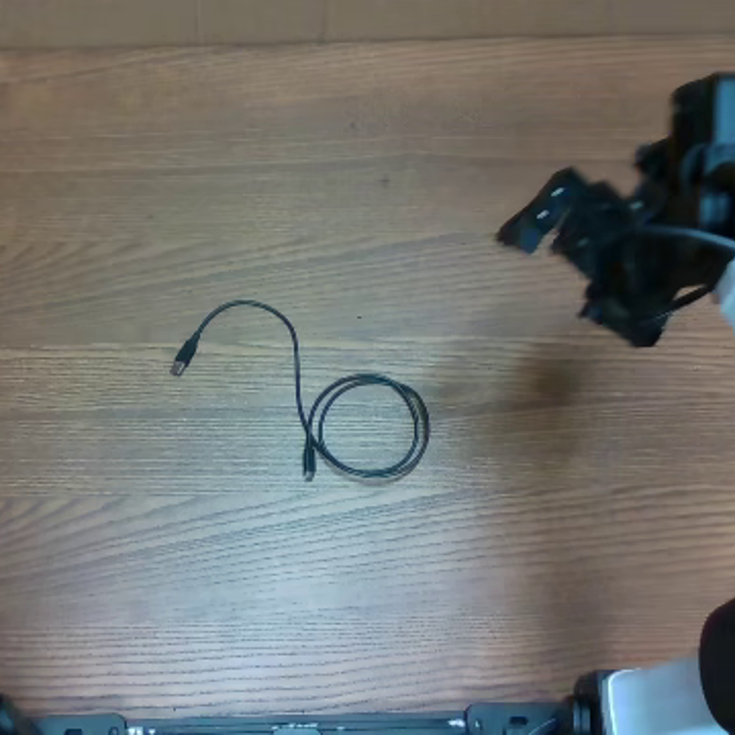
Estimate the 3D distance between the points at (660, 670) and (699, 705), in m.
0.061
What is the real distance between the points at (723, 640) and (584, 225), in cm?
31.0
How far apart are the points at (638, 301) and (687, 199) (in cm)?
15.3
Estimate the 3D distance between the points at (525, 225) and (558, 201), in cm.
3.1
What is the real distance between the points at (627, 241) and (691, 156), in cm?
7.2
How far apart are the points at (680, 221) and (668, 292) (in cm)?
15.7
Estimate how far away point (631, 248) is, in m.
0.640
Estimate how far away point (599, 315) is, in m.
0.762
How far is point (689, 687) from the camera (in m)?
0.560
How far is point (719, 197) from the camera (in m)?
0.519
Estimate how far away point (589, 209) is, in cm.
67.4
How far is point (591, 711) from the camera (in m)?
0.698
